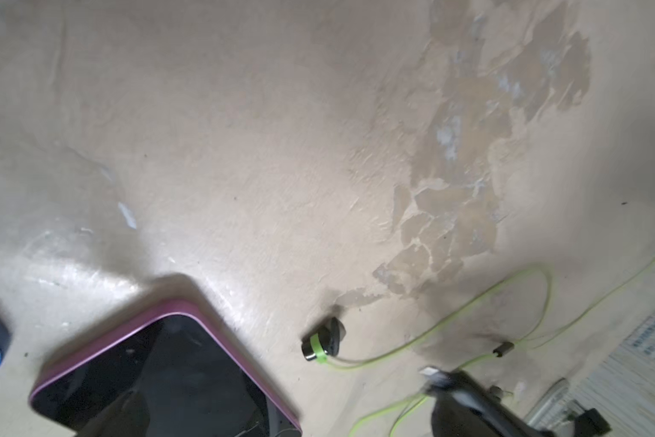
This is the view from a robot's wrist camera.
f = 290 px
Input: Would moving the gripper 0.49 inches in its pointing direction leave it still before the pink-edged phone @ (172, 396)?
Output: yes
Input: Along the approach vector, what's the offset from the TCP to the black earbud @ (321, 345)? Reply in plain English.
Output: The black earbud @ (321, 345): 2.1 inches.
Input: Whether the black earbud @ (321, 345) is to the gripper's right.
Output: yes
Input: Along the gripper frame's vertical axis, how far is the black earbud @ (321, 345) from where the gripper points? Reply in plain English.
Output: In the gripper frame, the vertical correction needed to align with the black earbud @ (321, 345) is 1.1 inches down.
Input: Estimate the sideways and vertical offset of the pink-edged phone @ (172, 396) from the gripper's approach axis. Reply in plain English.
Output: Move 2.3 inches to the left and 1.3 inches down.
